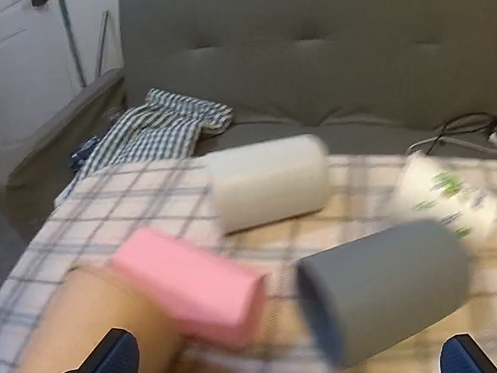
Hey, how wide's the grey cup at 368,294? About 6.4 cm.
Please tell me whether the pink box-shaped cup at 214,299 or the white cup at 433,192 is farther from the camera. It's the white cup.
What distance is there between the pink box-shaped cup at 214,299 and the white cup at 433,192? Around 17.6 cm.
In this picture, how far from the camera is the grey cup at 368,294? It's roughly 18.5 cm from the lens.
